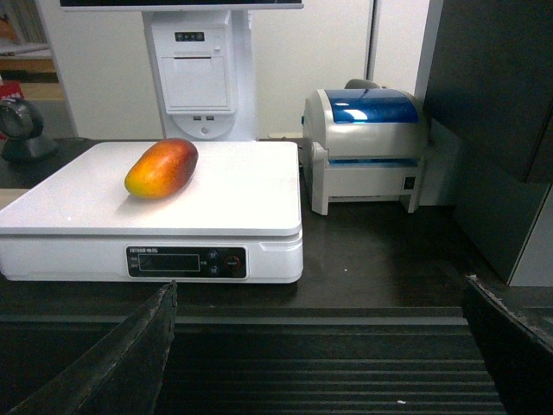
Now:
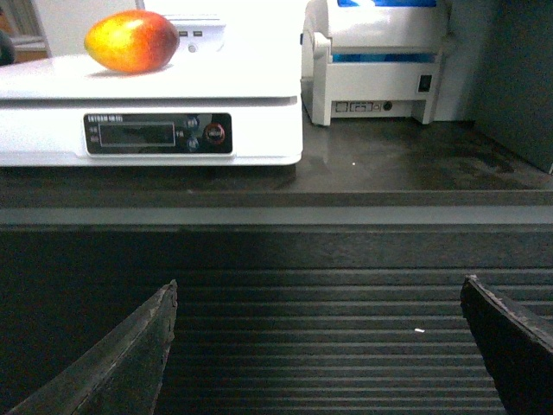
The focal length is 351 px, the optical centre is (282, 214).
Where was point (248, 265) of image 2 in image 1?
[257, 357]
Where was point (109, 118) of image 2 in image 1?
[146, 250]
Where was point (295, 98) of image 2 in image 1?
[296, 235]
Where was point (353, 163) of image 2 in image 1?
[346, 269]
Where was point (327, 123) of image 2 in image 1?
[325, 213]
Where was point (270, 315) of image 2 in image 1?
[275, 391]
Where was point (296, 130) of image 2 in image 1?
[298, 256]
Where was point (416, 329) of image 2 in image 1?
[398, 401]
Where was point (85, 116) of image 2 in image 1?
[128, 248]
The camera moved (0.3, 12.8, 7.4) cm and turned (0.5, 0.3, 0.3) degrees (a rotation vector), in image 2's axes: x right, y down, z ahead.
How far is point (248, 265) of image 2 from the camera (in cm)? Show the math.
In image 1: (257, 357)
Lens distortion: small
Without the rotation = (257, 357) rotated by (-0.5, -0.3, -0.3) degrees = (256, 361)
Shift in y = 361 - 265 = 96 px
Pixels from centre = 361 - 214 = 147 px
Depth = (focal length · move down - pixels from centre · move ahead) / shift = (351 · 12.8 - 147 · 7.4) / 96 = (4492.8 - 1087.8) / 96 = 3405 / 96 = 35.5 cm
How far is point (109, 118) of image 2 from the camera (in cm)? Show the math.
In image 1: (146, 250)
Lens distortion: small
Without the rotation = (146, 250) rotated by (-0.5, -0.3, -0.3) degrees = (144, 254)
Shift in y = 254 - 118 = 136 px
Pixels from centre = 254 - 214 = 40 px
Depth = (focal length · move down - pixels from centre · move ahead) / shift = (351 · 12.8 - 40 · 7.4) / 136 = (4492.8 - 296) / 136 = 4196.8 / 136 = 30.9 cm
